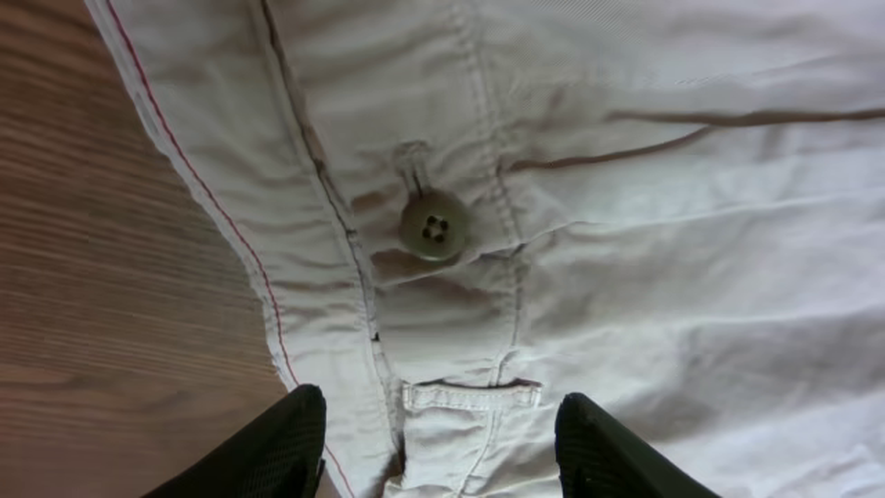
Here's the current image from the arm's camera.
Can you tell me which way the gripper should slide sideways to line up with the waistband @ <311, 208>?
Left.
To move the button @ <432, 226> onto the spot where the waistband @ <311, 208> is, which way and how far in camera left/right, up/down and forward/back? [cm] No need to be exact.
Left 4 cm, up 1 cm, back 1 cm.
